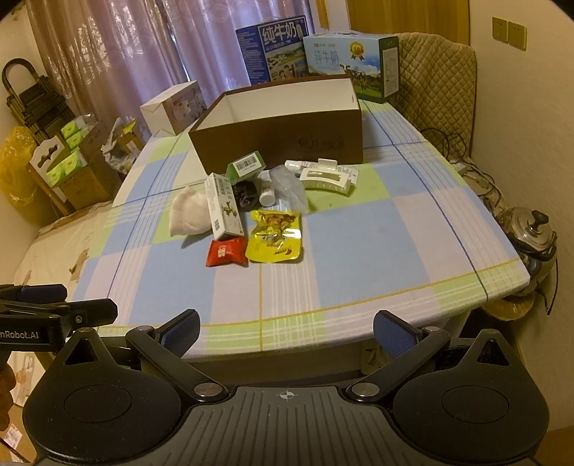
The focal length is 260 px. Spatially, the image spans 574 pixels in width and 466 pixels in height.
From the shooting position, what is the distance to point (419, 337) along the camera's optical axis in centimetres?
8.6

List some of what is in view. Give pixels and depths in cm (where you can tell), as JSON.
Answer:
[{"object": "open brown box", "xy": [283, 137], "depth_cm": 47.8}, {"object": "green carton", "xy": [247, 166], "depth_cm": 42.1}, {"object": "red snack packet", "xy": [226, 251], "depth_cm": 38.7}, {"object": "yellow snack pouch", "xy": [275, 236], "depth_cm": 39.7}, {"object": "white hair clip", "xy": [325, 177], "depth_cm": 46.7}, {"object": "metal pot", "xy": [529, 233]}]

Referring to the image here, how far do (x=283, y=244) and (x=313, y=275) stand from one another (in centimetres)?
6.8

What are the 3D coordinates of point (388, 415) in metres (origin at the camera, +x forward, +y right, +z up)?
(0.047, 0.022, -0.036)

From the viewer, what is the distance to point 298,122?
1.468 feet

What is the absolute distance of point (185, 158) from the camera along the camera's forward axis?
65.9cm

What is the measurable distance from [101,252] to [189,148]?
38.3cm

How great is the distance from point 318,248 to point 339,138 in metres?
0.22

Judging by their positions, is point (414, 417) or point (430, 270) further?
point (430, 270)

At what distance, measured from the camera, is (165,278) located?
0.41 metres

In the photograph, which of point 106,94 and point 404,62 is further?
point 106,94

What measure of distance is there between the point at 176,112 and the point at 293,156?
0.52 metres

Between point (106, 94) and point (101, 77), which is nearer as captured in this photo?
point (101, 77)

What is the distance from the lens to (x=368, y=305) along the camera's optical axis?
0.31 metres

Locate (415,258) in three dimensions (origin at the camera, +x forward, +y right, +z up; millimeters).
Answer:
(341, 177, -15)

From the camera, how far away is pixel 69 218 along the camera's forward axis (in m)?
1.19

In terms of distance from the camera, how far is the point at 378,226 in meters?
0.39

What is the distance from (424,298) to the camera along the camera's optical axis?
0.987 feet
